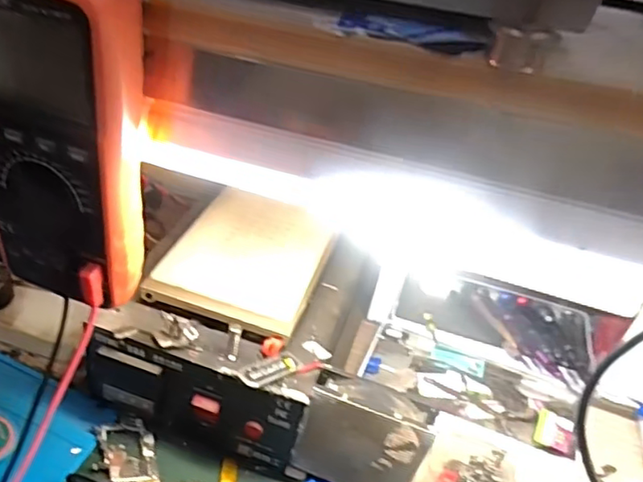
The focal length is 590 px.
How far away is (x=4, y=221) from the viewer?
314mm

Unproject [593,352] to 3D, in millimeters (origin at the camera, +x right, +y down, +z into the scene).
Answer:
(243, 106, 586)

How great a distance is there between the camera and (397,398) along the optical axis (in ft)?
1.29

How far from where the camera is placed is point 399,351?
565 millimetres

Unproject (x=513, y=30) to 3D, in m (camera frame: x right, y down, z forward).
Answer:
(0.071, -0.078, 0.257)

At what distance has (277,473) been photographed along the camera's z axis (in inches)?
16.43

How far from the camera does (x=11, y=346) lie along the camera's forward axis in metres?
0.47

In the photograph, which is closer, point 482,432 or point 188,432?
point 188,432

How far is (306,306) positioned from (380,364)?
0.13 metres

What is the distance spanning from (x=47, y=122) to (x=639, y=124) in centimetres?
25.0

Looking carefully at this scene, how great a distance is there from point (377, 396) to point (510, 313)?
28.7 centimetres

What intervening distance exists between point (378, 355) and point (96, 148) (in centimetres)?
35.7

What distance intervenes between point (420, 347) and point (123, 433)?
0.30 m

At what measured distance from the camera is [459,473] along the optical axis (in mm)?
451

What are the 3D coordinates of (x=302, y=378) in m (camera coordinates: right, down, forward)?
(-0.013, 0.092, 0.390)

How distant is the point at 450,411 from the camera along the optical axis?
51.7 cm

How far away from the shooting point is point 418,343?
58.6 cm

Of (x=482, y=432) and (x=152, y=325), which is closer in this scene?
(x=152, y=325)

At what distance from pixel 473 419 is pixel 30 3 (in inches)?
17.43

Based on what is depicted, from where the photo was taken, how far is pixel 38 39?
0.810 feet
